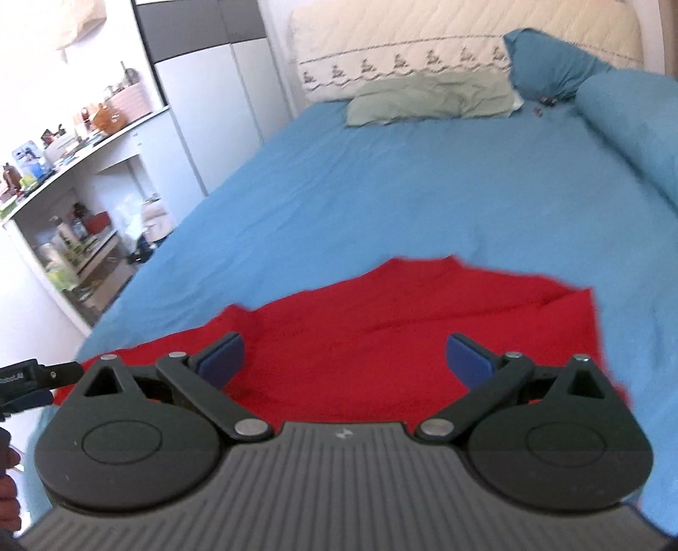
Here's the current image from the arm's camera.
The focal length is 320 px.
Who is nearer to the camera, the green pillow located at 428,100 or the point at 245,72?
The green pillow located at 428,100 sits closer.
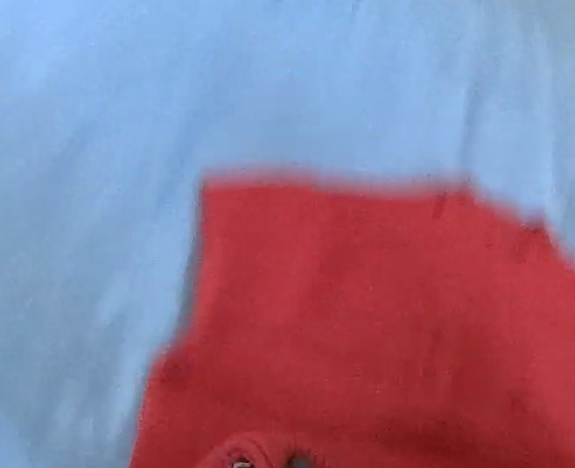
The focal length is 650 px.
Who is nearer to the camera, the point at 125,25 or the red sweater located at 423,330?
The red sweater located at 423,330 sits closer.
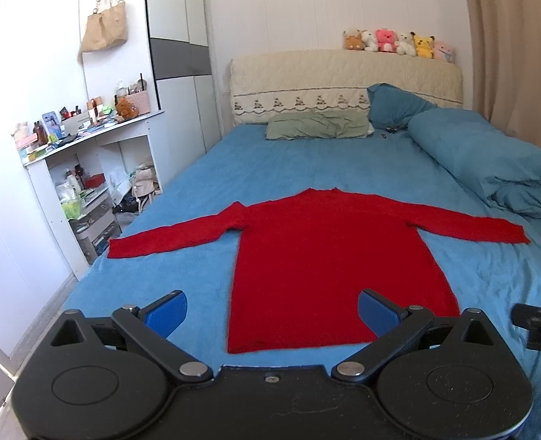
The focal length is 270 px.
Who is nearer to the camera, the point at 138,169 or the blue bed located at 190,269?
The blue bed located at 190,269 sits closer.
